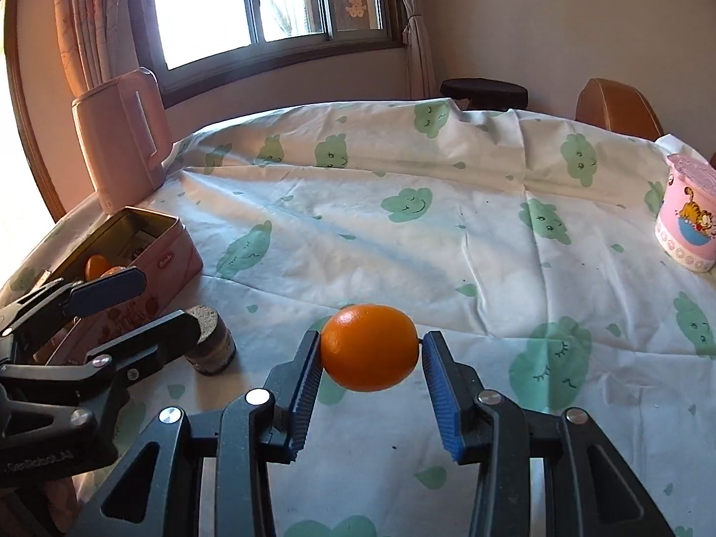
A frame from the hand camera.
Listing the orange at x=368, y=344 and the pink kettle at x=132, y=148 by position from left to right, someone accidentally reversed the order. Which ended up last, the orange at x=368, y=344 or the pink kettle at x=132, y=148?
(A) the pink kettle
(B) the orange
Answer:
A
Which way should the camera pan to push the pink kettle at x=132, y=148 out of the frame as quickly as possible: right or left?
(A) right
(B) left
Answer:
A
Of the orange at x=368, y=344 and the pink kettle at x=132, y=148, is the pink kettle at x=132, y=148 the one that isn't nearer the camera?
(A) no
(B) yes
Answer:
B
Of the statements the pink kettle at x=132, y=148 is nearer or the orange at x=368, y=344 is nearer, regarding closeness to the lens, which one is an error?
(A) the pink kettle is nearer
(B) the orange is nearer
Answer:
A
